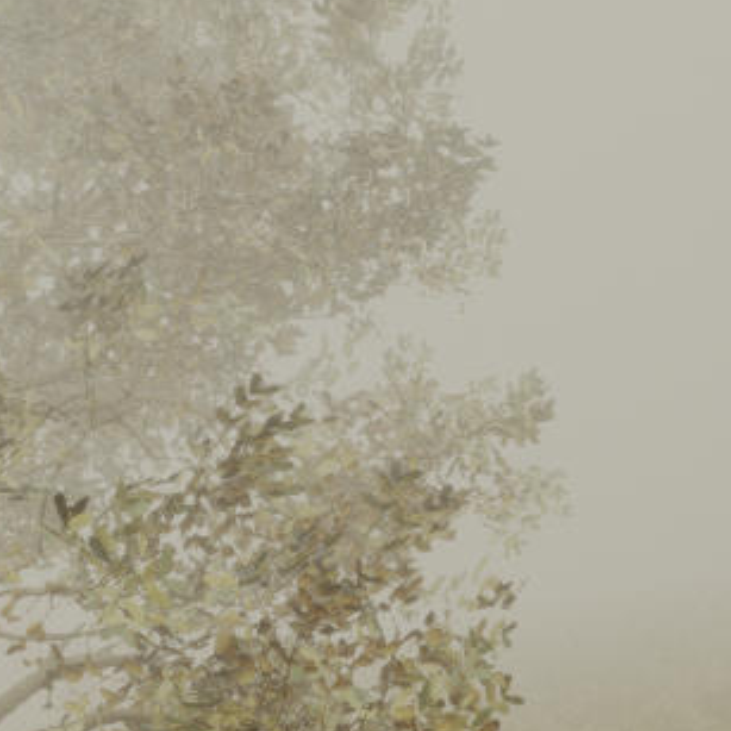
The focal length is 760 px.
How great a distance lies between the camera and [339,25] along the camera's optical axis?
6.76 metres

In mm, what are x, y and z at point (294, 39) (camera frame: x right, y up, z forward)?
(-634, 3114, 8187)

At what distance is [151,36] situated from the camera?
7.59 m

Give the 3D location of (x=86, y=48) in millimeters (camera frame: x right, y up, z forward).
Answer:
(-2491, 2809, 7848)

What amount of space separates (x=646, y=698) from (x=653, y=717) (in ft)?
8.71

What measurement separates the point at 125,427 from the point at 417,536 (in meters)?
4.31

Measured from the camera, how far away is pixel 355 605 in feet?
13.0

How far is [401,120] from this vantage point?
7477mm

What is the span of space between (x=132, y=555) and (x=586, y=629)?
31585 millimetres

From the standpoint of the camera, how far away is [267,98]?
632 centimetres

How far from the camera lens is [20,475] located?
8.93 meters

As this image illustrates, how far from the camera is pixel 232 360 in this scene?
9224 millimetres

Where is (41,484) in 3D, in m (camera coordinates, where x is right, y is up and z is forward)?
(-1.86, -0.74, 4.62)

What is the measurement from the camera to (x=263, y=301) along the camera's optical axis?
816 centimetres

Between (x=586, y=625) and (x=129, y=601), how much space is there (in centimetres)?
3338

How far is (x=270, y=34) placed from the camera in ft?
26.2
